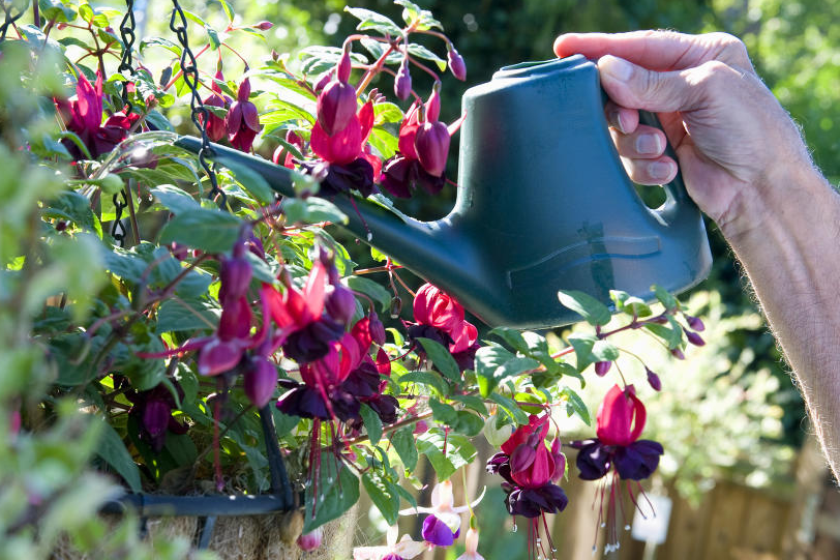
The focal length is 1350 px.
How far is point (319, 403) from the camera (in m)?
0.726
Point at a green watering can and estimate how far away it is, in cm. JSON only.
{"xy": [534, 204], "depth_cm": 88.5}
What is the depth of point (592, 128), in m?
0.906
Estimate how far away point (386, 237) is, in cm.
84.0
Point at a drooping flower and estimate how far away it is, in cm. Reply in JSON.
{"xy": [617, 455], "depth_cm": 85.3}
